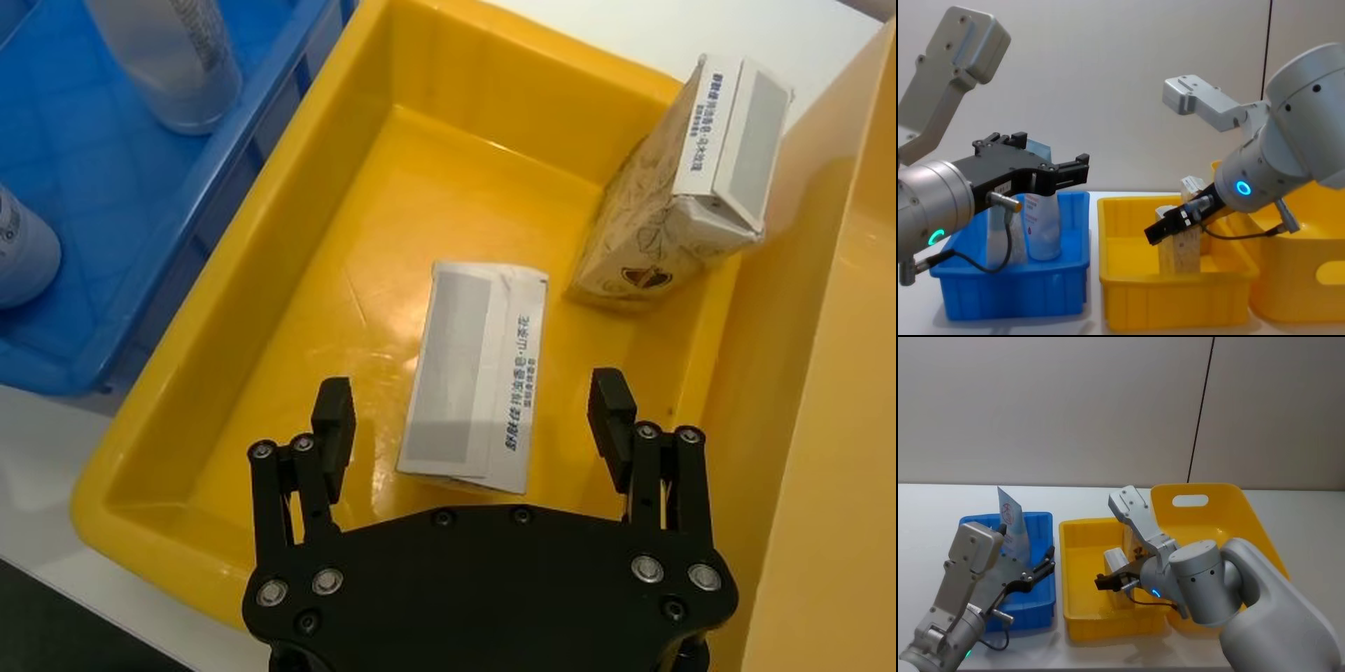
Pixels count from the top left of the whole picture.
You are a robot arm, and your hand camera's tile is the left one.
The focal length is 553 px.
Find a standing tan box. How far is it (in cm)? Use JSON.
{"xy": [647, 224], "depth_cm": 19.1}
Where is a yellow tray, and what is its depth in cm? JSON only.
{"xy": [239, 352], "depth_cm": 21.7}
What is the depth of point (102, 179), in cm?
25.8
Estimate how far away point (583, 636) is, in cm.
9.7
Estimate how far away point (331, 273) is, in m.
0.26
